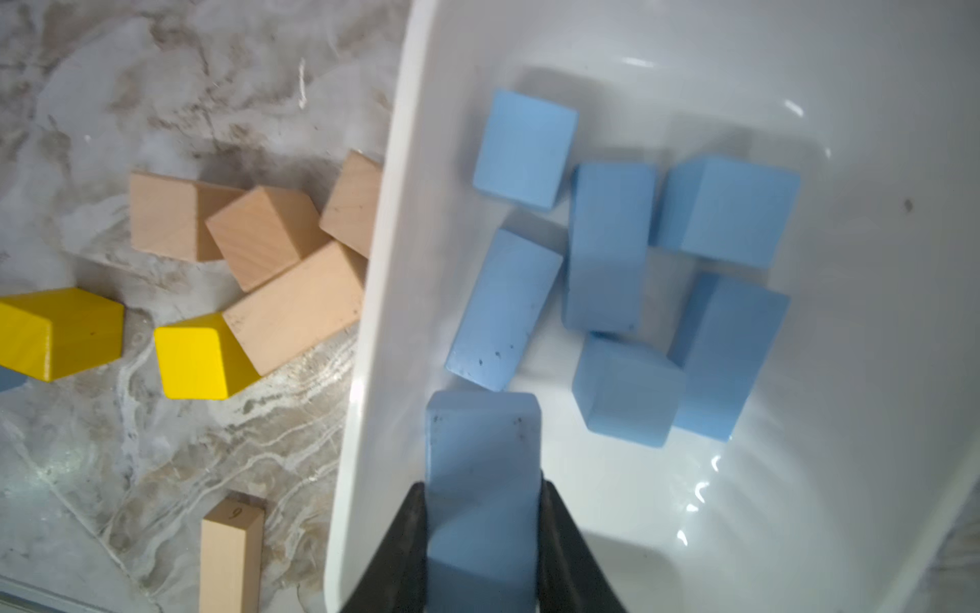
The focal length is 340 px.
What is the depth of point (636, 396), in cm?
12.5
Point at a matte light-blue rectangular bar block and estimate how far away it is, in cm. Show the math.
Pixel: (481, 426)
Endpoints: (426, 502), (538, 502)
Apparent size = 538 − 426 = 112 px
Real size ≈ 2.7 cm
Depth = focal length × real size ÷ apparent size = 340 × 2.7 ÷ 112 = 8.2 cm
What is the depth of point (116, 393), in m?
0.186
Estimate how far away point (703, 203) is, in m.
0.113
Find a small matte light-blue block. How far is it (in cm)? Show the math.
Pixel: (733, 311)
Endpoints: (689, 429), (746, 282)
Apparent size = √((746 − 689)² + (429 − 282)²) = 158 px
Real size ≈ 5.9 cm
Depth = focal length × real size ÷ apparent size = 340 × 5.9 ÷ 158 = 12.7 cm
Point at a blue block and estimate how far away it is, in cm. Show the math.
Pixel: (529, 133)
Endpoints: (483, 138), (565, 161)
Apparent size = √((565 − 483)² + (161 − 138)²) = 85 px
Real size ≈ 2.8 cm
Depth = focal length × real size ÷ apparent size = 340 × 2.8 ÷ 85 = 11.2 cm
